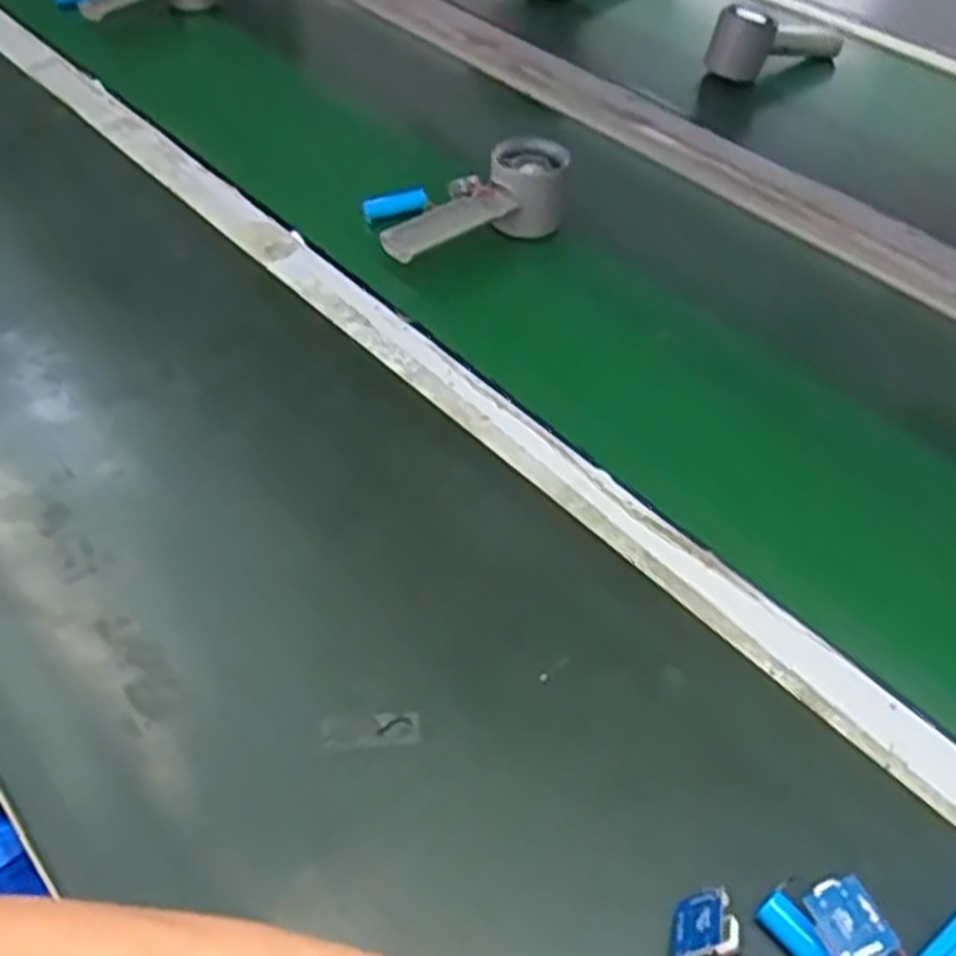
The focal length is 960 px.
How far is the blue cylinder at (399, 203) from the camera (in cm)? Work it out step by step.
Edge pixels: (362, 212), (428, 197)
Actual span ≈ 5.3 cm
Span in pixels = √((428 − 362)² + (212 − 197)²) = 68 px
Distance = focal length × actual span / span in pixels = 960 × 5.3 / 68 = 74.8 cm
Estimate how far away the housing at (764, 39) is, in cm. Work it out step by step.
Edge pixels: (717, 18), (839, 54)
Actual span ≈ 12.8 cm
Span in pixels = √((839 − 717)² + (54 − 18)²) = 127 px
Distance = focal length × actual span / span in pixels = 960 × 12.8 / 127 = 96.8 cm
